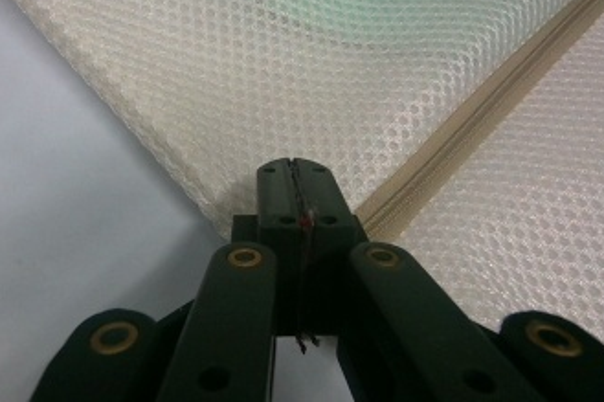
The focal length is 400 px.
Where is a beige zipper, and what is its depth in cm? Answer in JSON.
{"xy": [386, 213], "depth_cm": 10.4}
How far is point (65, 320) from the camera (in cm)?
9.6
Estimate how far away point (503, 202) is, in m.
0.127
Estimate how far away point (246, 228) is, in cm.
8.6
